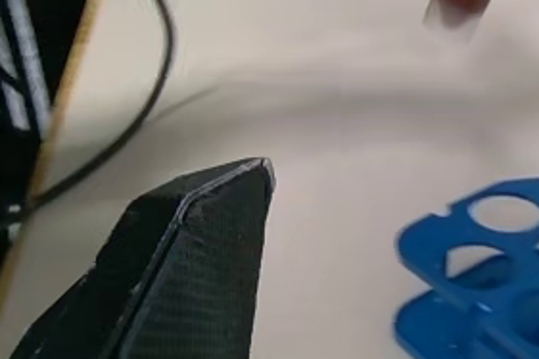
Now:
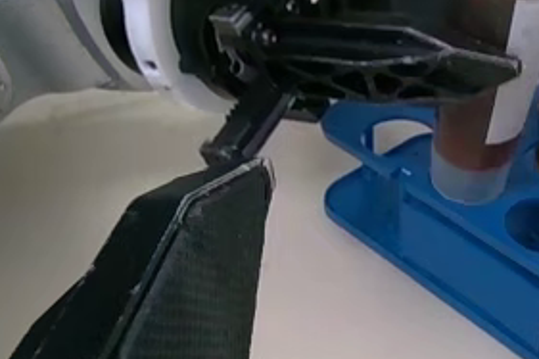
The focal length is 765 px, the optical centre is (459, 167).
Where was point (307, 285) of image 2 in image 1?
out of view
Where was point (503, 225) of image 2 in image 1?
out of view
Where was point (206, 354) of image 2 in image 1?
on the gripper
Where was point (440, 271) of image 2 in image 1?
out of view
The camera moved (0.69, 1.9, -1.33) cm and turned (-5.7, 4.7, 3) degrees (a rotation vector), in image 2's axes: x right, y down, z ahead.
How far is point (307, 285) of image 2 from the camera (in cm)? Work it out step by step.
Same point in image 1: out of view, so can't triangulate
Estimated depth ~ 28.0 cm
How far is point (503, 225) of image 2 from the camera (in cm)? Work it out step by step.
Same point in image 1: out of view, so can't triangulate
Estimated depth ~ 24.3 cm
